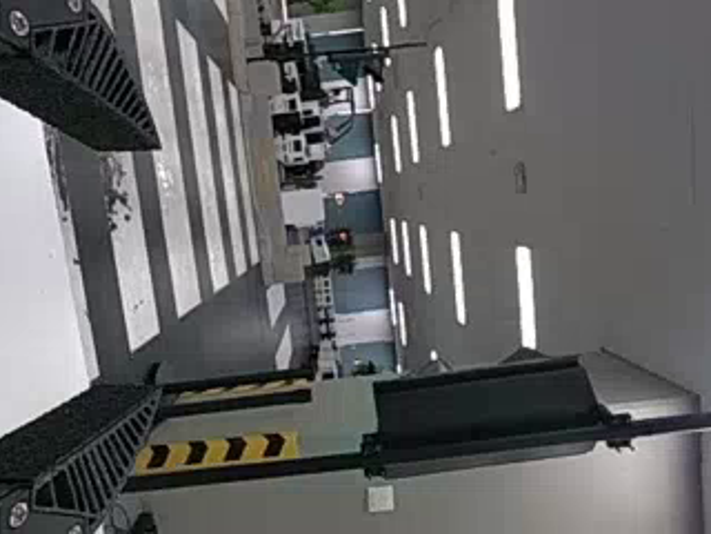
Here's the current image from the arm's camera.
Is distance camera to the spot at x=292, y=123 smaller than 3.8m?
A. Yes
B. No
B. No

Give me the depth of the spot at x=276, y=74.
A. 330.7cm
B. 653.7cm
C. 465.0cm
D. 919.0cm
B. 653.7cm

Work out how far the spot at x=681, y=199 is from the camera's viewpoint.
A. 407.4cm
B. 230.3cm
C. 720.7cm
B. 230.3cm

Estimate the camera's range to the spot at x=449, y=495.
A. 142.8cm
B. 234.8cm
B. 234.8cm

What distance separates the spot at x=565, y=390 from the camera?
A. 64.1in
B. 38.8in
A. 64.1in

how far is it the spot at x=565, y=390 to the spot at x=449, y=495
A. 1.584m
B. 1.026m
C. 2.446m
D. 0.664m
B. 1.026m

